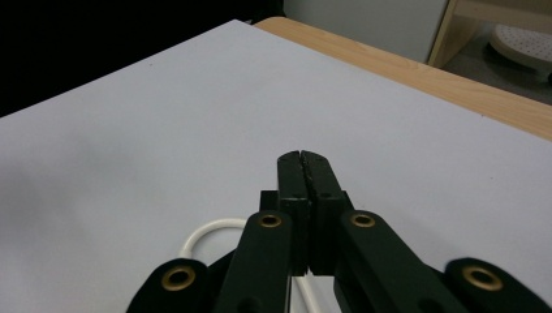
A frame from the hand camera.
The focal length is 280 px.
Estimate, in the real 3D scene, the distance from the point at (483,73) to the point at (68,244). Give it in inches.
It comes to 69.2 in.
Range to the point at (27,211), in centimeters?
24.2 cm, roughly.
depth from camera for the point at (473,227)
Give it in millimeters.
Looks like 208 mm.
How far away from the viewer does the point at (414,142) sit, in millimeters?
Looks like 271 mm.
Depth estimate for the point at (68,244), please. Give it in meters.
Roughly 0.219 m.
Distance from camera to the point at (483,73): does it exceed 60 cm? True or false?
true
